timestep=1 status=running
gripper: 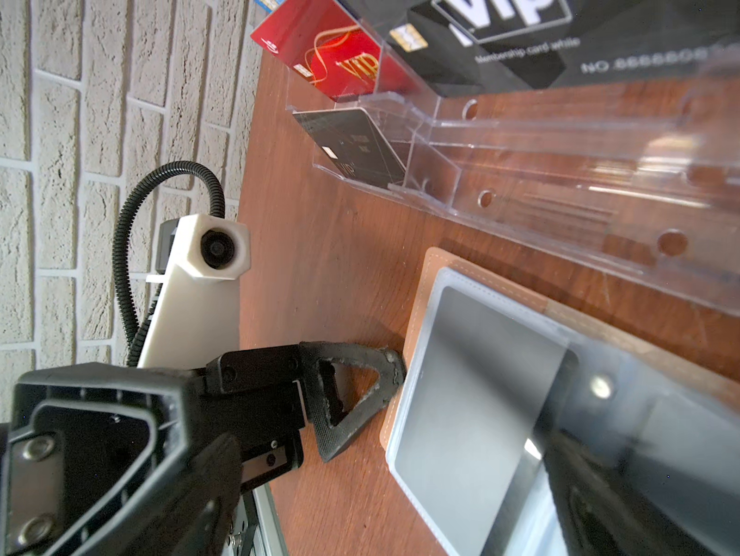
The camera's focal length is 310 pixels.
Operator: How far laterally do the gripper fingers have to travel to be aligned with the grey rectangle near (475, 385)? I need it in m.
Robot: 0.033 to the right
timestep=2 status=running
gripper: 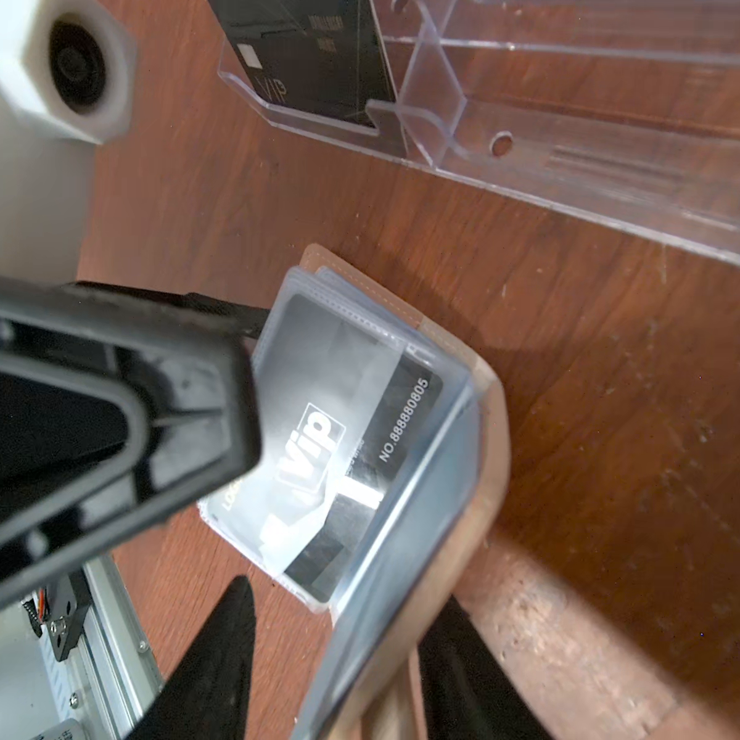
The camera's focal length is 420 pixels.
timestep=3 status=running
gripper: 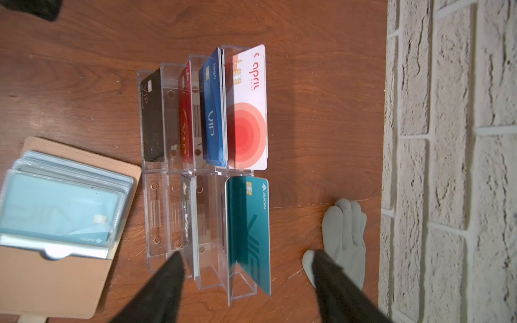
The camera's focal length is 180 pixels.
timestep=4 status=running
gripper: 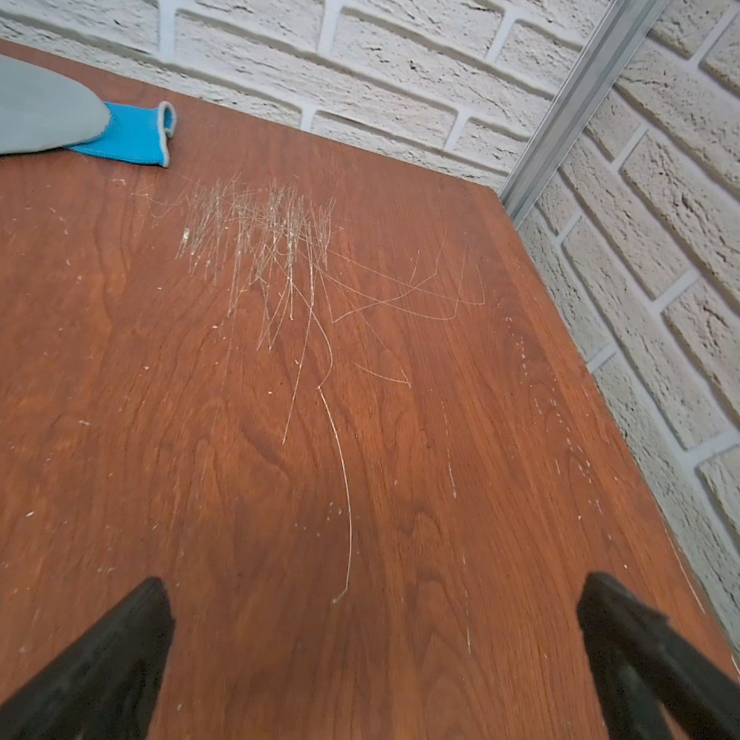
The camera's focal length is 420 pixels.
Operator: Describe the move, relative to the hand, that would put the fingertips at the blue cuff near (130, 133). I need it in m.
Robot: 0.191 to the left; 0.090 up; 0.314 forward
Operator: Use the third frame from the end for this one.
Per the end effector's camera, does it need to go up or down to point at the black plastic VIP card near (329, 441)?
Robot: up
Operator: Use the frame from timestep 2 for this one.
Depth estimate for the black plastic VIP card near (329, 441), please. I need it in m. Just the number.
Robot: 0.124
